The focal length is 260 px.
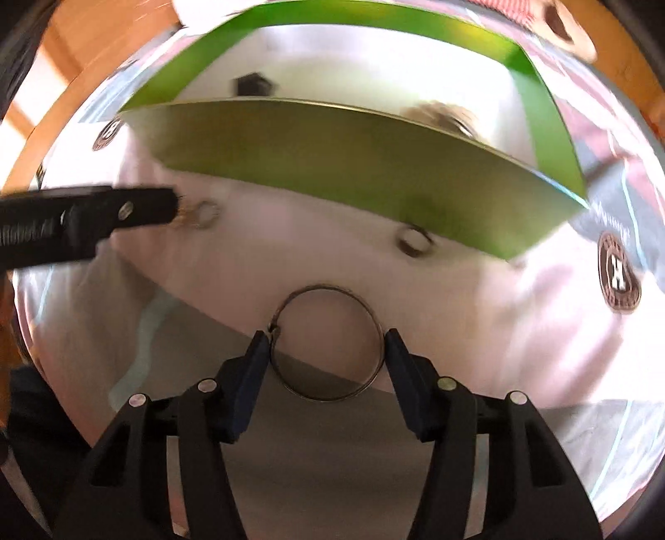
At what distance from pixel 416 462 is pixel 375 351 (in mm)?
69

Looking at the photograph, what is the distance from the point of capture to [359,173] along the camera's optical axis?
0.373 ft

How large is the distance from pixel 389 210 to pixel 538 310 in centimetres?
11.4

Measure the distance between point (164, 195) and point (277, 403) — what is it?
0.384 feet

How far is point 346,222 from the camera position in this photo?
14.4 cm

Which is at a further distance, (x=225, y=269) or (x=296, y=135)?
(x=225, y=269)

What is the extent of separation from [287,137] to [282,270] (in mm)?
70

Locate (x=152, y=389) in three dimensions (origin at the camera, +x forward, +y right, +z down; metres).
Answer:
(0.122, -0.112, 0.075)

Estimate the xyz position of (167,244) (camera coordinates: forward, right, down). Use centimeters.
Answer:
(15.0, -10.9, -1.8)

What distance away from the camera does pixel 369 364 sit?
0.396 ft

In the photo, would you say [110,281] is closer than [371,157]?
No

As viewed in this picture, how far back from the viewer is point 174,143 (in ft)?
0.428

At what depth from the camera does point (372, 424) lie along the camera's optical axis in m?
0.111

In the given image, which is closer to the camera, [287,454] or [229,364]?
[229,364]

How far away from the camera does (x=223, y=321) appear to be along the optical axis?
13.2 cm

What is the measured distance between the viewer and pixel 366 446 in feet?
0.353

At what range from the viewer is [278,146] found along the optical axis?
0.370ft
